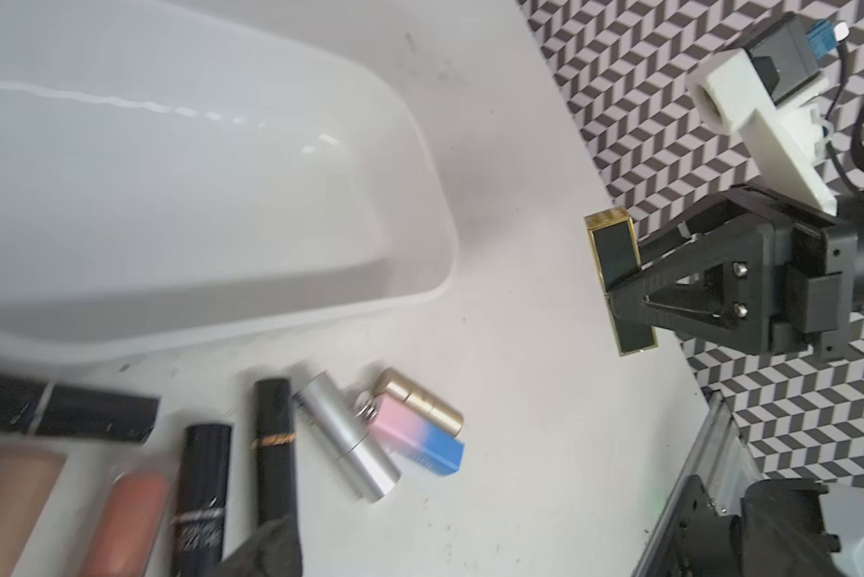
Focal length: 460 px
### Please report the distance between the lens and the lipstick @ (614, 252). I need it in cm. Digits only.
24.7

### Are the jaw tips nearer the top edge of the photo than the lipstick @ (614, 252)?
no

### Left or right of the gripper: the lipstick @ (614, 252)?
right

